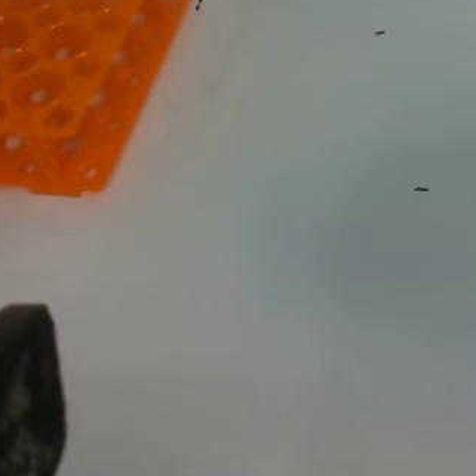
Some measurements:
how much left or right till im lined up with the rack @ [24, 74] Compared with the fingertips, the rack @ [24, 74] sits off to the side by 7.4 in left.
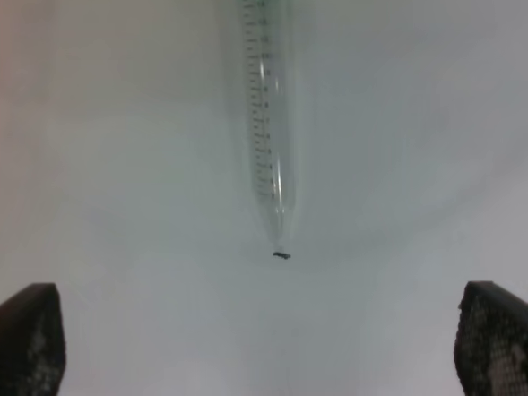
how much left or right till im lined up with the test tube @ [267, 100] Compared with the fingertips, the test tube @ [267, 100] sits off to the side by 0.3 in right.
